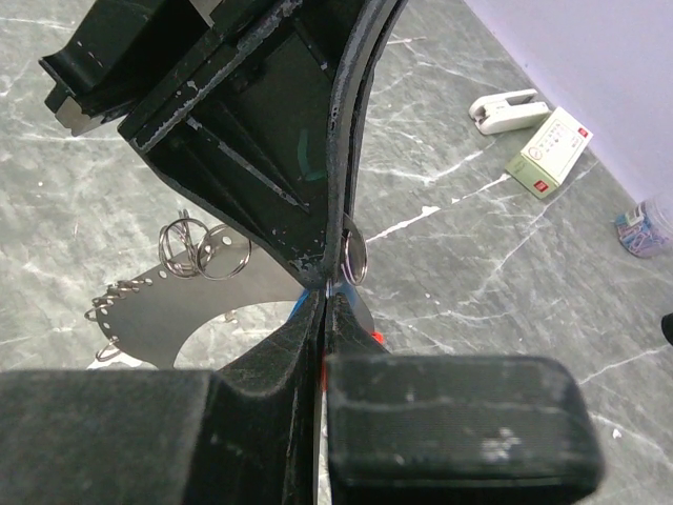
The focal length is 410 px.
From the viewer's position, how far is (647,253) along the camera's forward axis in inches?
18.41

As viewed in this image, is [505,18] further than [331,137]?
Yes

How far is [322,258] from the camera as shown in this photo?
14.7cm

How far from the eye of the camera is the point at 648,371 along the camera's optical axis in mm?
408

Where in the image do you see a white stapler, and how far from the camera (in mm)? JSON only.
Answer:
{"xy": [508, 108], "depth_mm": 481}

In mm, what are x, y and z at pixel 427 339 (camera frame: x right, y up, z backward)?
(71, -76, -352)

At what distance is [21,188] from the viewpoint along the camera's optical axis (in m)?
0.308

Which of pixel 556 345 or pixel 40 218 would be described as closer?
pixel 40 218

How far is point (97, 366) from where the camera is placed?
272 millimetres

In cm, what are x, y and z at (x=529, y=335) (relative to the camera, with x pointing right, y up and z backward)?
(17.3, -8.0, -38.5)

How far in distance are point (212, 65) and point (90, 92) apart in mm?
31

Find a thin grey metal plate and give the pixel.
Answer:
(158,305)

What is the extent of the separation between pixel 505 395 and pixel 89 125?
0.115 meters

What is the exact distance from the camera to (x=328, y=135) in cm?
11.2

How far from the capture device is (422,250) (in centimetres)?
39.1

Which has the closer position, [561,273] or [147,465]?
[147,465]

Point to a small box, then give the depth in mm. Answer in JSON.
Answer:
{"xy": [549, 153], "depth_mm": 457}

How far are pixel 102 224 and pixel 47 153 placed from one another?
0.257 feet

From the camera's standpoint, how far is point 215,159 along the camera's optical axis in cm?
13.1

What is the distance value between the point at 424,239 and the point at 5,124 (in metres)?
0.366
